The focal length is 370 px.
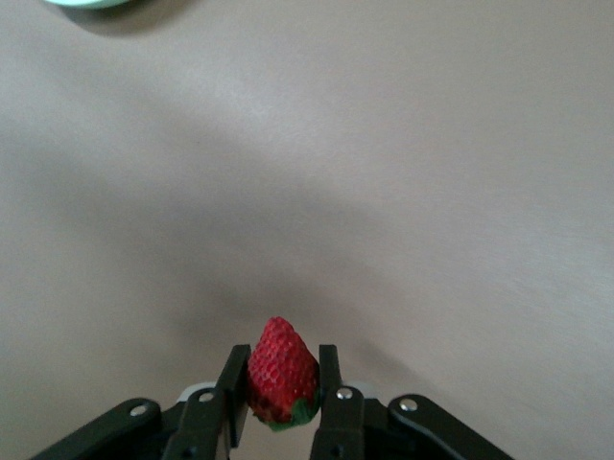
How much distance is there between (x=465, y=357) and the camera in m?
0.206

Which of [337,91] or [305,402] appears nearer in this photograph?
[305,402]

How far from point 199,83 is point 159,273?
13.8 centimetres

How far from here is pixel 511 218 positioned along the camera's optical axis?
203 millimetres

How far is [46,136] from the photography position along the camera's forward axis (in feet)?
0.985

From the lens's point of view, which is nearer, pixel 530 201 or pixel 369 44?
pixel 530 201

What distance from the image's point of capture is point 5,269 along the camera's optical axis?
0.990ft

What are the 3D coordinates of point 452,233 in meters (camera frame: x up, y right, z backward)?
(-0.001, 0.081, -0.211)

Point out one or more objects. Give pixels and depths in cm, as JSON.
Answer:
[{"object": "strawberry", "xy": [282, 372], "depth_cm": 13.2}]

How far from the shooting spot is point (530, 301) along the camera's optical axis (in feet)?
0.650

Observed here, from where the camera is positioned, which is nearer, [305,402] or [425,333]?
[305,402]

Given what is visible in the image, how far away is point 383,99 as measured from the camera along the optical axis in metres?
0.226

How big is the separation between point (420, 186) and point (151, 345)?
213mm

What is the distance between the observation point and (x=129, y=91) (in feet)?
0.921

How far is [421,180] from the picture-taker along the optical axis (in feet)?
0.714

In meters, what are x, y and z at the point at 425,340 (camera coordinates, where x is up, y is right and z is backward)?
(-0.063, 0.066, -0.212)

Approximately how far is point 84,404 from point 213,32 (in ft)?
0.954

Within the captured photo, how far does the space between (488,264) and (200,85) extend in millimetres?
223
